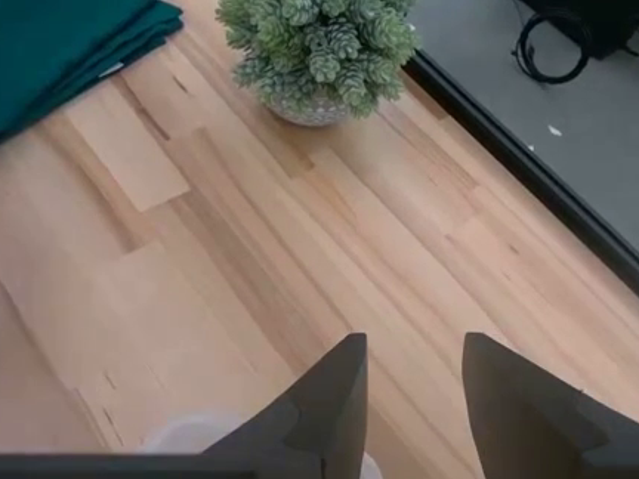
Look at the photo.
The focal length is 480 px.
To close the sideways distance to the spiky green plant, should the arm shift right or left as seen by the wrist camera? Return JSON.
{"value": "left"}

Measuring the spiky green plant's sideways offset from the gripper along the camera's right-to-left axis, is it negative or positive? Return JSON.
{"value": "positive"}

